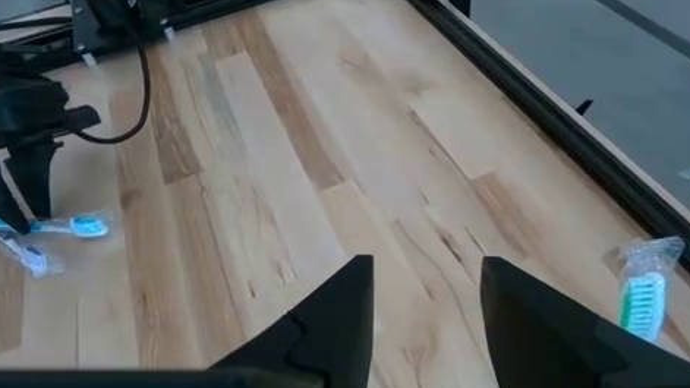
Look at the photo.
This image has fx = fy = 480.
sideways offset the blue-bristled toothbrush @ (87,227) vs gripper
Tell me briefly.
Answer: 28 centimeters left, approximately.
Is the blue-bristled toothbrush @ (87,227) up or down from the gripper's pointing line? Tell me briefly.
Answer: Move down.
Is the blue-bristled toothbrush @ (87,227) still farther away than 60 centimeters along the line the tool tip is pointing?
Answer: No.
